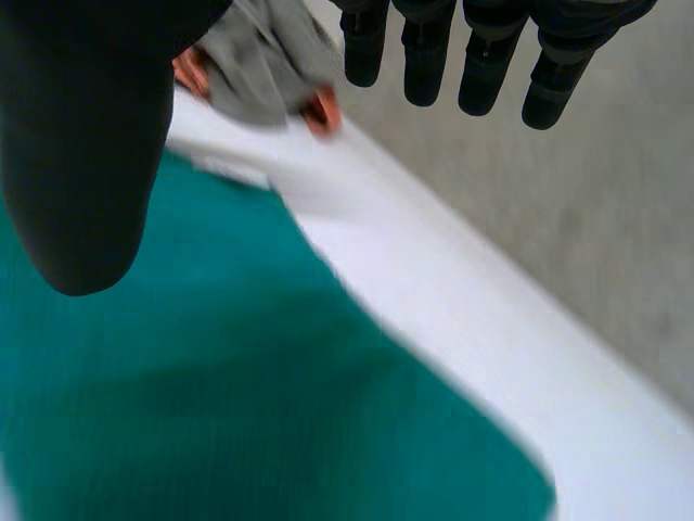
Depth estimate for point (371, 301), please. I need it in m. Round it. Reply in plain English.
Looking through the camera, point (371, 301) is about 0.34m away.
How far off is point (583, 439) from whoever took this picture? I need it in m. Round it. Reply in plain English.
Point (583, 439) is at a depth of 0.34m.
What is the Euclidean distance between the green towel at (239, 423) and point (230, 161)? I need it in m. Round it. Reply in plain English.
The Euclidean distance from the green towel at (239, 423) to point (230, 161) measures 0.27m.
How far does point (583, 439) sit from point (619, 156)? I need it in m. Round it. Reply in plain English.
As the crow flies, point (619, 156) to point (583, 439) is 0.43m.
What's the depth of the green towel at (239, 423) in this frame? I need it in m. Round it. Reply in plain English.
The camera sees the green towel at (239, 423) at a depth of 0.20m.
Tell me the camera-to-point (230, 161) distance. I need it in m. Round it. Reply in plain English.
From the viewpoint of this photo, point (230, 161) is 0.40m away.
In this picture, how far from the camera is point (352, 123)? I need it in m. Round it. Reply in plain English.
Point (352, 123) sits 0.90m from the camera.
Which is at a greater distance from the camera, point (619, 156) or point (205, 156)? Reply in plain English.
Checking point (619, 156) against point (205, 156), the farther from the camera turns out to be point (619, 156).
